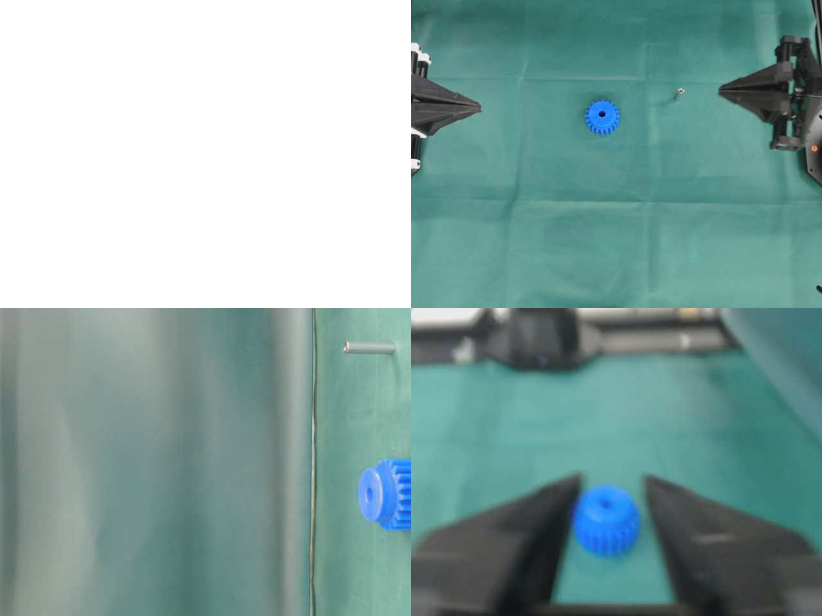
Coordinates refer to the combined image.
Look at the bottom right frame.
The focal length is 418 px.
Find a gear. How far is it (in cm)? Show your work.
Pixel: (605, 520)
Opposite edges: (606, 485), (606, 556)
Apparent span = 556 − 485 = 71 px
Physical span ≈ 7.0 cm
Depth = focal length × physical span / apparent span = 418 × 7.0 / 71 = 41.2 cm
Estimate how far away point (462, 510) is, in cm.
45.8
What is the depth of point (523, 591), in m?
0.114
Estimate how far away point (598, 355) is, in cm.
74.7
